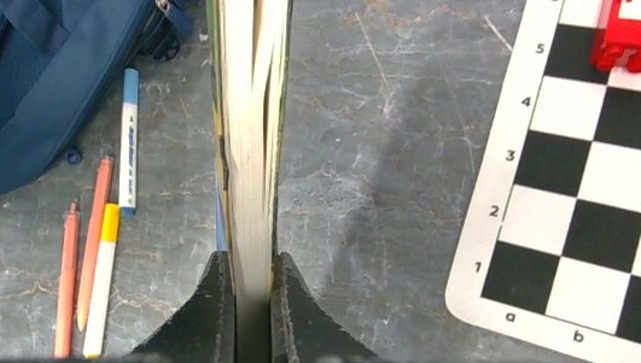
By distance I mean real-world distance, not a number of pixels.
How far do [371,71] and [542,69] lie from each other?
0.110 meters

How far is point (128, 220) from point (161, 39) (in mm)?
141

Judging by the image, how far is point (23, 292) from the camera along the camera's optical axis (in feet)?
1.329

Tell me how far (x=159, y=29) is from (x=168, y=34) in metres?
0.017

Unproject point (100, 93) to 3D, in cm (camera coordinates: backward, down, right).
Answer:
(-36.0, -6.3, -15.7)

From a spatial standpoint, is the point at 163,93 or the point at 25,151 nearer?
the point at 25,151

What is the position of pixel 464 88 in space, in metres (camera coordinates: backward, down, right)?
(-0.365, -0.062, 0.095)

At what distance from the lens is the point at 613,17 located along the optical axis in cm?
32.2

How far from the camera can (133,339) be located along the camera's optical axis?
0.376m

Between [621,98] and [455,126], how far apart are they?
0.096m

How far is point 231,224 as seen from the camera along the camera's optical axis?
0.349ft

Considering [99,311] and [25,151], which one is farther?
[99,311]

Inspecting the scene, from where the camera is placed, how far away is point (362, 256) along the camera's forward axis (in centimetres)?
35.5

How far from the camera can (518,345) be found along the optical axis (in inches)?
12.74

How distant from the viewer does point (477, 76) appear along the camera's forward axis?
36.5cm

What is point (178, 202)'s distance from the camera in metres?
0.392

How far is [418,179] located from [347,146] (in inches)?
2.13

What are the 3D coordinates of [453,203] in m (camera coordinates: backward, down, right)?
(-0.350, 0.014, 0.085)

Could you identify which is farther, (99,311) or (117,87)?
(117,87)

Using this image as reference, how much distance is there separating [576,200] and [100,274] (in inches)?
13.10

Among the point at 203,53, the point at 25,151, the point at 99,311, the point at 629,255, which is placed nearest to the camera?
the point at 629,255

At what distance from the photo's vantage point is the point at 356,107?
378 millimetres

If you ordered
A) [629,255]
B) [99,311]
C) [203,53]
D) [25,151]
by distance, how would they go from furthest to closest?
[203,53]
[99,311]
[25,151]
[629,255]
